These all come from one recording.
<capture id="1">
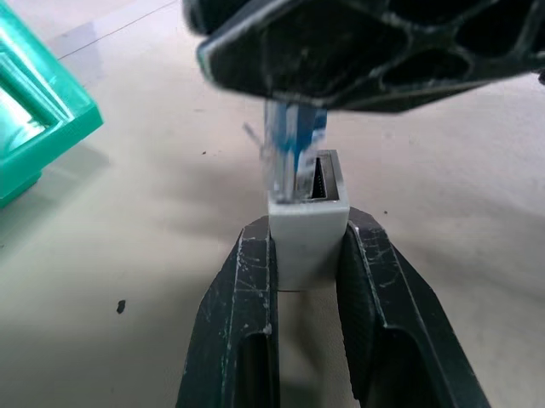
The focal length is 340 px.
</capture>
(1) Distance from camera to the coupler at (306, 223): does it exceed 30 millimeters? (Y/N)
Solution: Y
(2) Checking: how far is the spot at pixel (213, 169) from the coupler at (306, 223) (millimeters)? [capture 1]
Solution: 65 millimeters
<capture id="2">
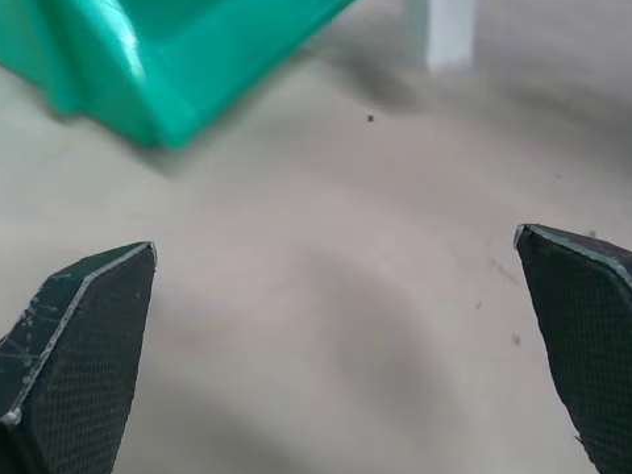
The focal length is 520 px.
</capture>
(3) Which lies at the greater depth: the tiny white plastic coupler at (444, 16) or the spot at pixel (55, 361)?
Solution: the tiny white plastic coupler at (444, 16)
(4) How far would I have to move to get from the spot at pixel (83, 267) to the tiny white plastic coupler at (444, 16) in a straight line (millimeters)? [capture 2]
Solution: 157 millimeters
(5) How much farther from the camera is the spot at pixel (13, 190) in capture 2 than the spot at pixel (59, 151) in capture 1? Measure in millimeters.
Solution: 58 millimeters
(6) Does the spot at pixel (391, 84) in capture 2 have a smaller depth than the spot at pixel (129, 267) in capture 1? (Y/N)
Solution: N
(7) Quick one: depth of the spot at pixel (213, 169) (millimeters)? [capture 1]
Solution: 130 millimeters
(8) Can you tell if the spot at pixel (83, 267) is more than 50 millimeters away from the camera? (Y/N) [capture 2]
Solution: Y
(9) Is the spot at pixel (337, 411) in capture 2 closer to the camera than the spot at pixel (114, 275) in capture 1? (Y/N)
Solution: N
